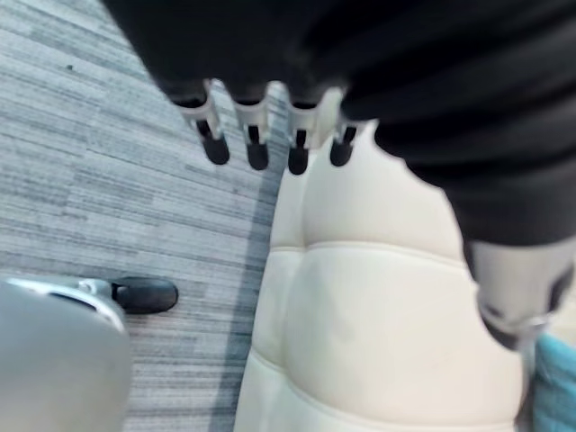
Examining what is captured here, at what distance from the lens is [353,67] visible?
6.1 centimetres

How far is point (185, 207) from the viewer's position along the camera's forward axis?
1.803 ft

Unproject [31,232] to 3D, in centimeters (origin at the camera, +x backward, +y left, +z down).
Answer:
(-44.4, 43.8, 1.4)

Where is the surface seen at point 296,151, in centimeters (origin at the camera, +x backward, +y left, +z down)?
(-15.3, -0.1, -4.1)

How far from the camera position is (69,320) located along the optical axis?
5.82 inches

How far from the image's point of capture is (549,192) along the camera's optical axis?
7.0cm

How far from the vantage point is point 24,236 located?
44.0cm

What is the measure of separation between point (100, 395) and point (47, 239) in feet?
1.37

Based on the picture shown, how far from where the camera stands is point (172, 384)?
51.6 cm

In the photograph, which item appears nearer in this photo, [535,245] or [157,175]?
[535,245]

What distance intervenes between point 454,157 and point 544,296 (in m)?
0.07

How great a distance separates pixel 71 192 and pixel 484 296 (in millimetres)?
600

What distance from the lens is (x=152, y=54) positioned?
0.07 metres

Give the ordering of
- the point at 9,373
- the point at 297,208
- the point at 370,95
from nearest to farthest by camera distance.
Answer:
the point at 370,95 → the point at 9,373 → the point at 297,208

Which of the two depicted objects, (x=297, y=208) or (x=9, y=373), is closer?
(x=9, y=373)

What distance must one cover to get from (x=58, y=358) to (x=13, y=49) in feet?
2.03

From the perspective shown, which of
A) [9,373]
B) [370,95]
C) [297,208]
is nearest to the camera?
[370,95]

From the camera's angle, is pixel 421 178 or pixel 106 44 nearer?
pixel 421 178

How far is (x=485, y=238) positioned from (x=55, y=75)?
688mm

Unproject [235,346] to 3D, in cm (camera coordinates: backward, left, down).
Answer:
(-56.7, 12.5, 25.6)

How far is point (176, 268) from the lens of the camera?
1.753ft

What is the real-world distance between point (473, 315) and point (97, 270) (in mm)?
579

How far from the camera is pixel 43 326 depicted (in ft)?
0.44
